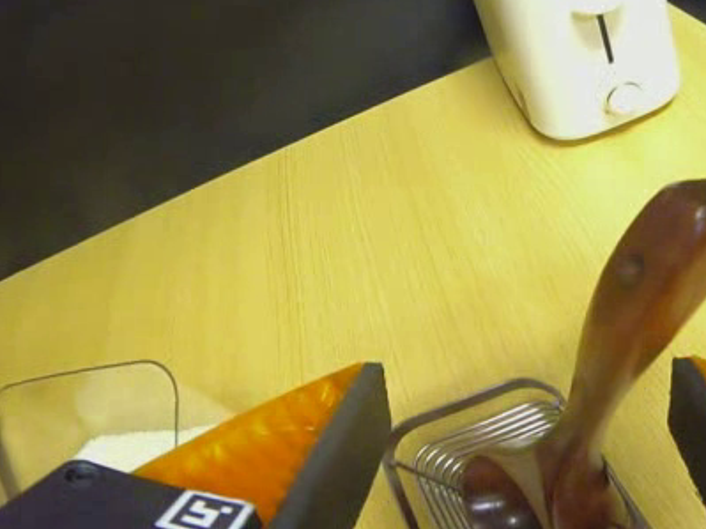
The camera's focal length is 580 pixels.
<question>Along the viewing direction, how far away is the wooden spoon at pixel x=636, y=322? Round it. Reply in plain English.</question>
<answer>0.12 m from the camera.</answer>
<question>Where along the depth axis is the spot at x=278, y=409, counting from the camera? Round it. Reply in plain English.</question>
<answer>Estimated at 0.14 m.</answer>
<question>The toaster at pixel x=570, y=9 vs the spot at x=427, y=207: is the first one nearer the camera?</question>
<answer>yep</answer>
